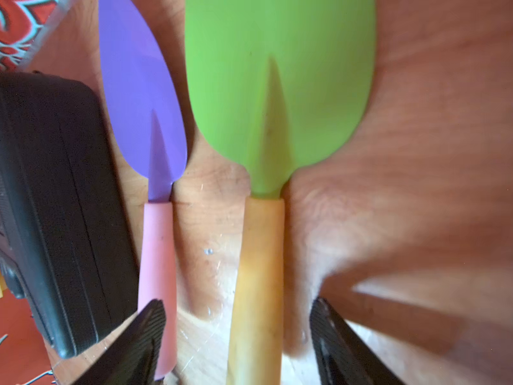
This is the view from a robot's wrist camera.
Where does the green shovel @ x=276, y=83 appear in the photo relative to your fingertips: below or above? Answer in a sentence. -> The green shovel @ x=276, y=83 appears above the fingertips in the photo.
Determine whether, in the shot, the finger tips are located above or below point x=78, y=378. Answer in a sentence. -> The finger tips appear above point x=78, y=378 in the shot.
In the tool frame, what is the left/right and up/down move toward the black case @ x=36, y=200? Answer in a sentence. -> To face the black case @ x=36, y=200 head-on, the hand should translate 132 millimeters left and 18 millimeters up.
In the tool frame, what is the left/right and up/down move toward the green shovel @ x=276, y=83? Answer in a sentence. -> To face the green shovel @ x=276, y=83 head-on, the hand should translate 15 millimeters right and 84 millimeters up.
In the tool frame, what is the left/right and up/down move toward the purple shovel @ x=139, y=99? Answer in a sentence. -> To face the purple shovel @ x=139, y=99 head-on, the hand should translate 62 millimeters left and 74 millimeters up.
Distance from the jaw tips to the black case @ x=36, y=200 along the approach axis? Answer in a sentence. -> The along-axis distance from the fingertips to the black case @ x=36, y=200 works out to 59 millimeters.
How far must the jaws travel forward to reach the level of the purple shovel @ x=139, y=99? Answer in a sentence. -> For the fingertips to be even with the purple shovel @ x=139, y=99, the arm must advance 78 millimeters.
